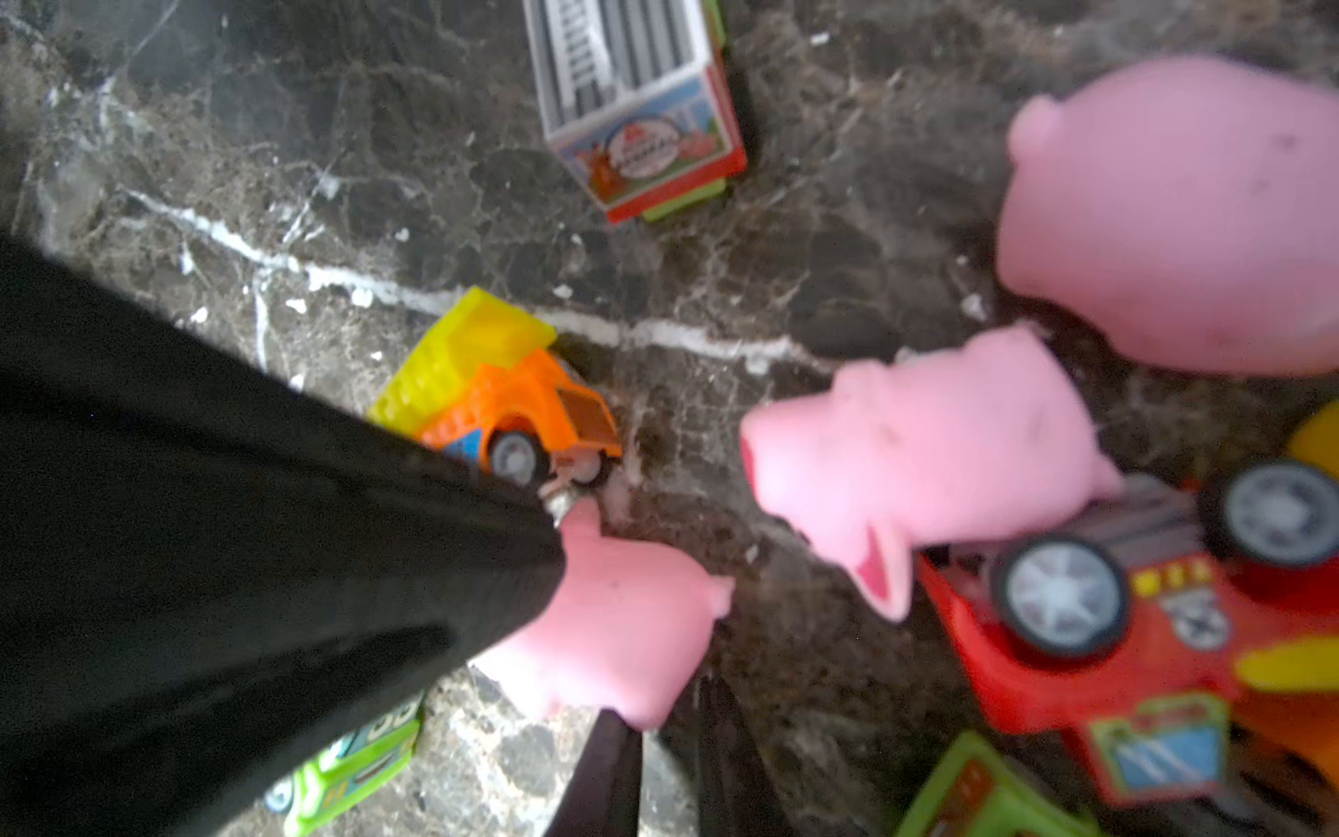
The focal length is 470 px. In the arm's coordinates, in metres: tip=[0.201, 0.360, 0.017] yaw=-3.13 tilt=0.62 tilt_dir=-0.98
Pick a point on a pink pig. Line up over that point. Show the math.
Pink pig: at (941, 448)
Going straight down, the gripper lands at: (675, 684)
Offset right in the picture ≈ 0.047 m
Offset up in the picture ≈ 0.046 m
Picture right, in the arm's axes = (cos(yaw), sin(yaw)) = (cos(-3.13), sin(-3.13)) = (-1.000, -0.012)
Picture up, in the arm's axes = (-sin(yaw), cos(yaw)) = (0.012, -1.000)
Move = offset right * picture right + offset up * picture up = 0.047 * (-1.000, -0.012) + 0.046 * (0.012, -1.000) = (-0.046, -0.047) m
Goal = tip + move = (0.201, 0.360) + (-0.046, -0.047) = (0.155, 0.313) m
Length of the move = sqrt((-0.046)^2 + (-0.047)^2) = 0.066 m
Already lined up (within 0.02 m)? 0.066 >= 0.02, so no
